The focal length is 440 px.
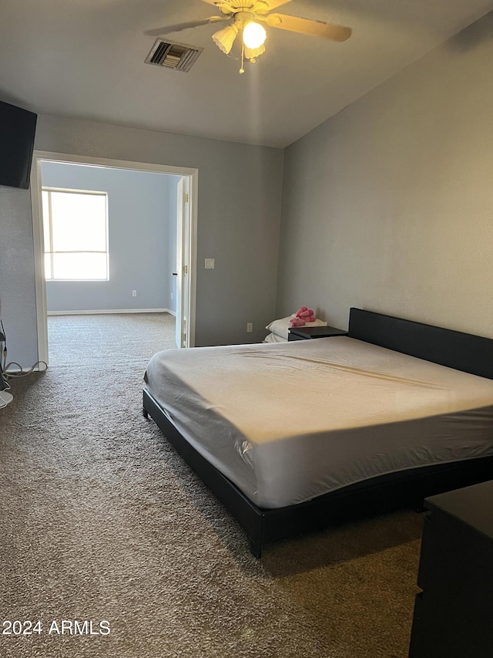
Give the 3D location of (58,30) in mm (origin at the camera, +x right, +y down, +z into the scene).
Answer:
(-1253, -1991, 2943)

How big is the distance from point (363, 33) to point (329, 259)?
2025mm

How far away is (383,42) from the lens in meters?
3.12

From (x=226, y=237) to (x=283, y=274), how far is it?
32.9 inches

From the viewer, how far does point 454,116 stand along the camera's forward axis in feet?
10.2

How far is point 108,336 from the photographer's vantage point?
6.29m

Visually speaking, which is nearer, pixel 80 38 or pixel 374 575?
pixel 374 575

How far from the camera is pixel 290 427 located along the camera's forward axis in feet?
6.28

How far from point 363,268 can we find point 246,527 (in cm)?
280

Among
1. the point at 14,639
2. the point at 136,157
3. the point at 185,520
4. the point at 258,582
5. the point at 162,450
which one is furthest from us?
the point at 136,157

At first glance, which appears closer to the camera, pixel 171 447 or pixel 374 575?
pixel 374 575

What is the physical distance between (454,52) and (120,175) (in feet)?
20.6

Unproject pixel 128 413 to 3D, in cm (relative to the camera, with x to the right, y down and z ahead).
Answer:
(-93, 66, 347)

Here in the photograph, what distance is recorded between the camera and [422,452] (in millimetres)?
2182

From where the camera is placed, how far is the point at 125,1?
2.63 m

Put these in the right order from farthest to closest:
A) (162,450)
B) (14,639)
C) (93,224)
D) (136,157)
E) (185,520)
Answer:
1. (93,224)
2. (136,157)
3. (162,450)
4. (185,520)
5. (14,639)

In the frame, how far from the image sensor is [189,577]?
179cm

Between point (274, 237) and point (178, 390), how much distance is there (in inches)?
130

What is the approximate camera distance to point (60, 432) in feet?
10.1

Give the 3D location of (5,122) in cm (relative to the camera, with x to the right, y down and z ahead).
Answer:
(-213, -182, 389)

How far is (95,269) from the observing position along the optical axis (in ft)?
27.2

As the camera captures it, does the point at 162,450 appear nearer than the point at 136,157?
Yes

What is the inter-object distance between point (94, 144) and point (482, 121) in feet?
11.6
